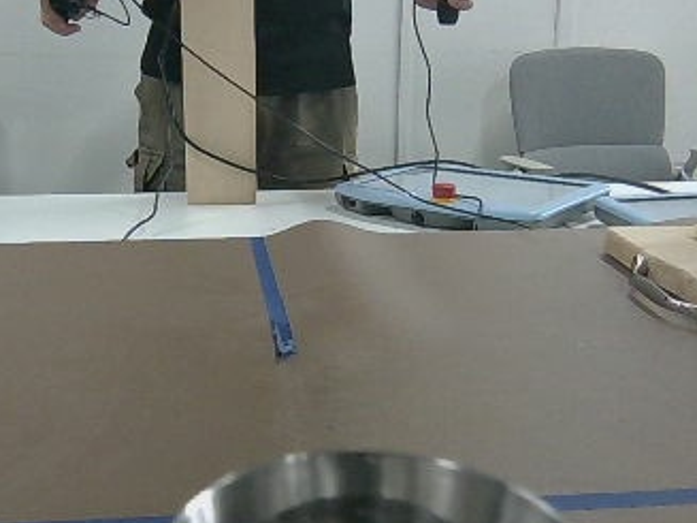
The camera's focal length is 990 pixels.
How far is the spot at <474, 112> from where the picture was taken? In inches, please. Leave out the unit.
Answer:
106.4
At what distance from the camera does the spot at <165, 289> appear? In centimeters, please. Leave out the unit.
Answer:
60.5
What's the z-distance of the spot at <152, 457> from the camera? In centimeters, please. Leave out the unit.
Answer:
38.7
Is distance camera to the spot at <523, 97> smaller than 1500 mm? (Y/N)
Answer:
N
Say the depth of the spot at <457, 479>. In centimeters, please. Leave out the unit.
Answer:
22.0
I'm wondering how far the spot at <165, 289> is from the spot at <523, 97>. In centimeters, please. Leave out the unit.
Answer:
204.6
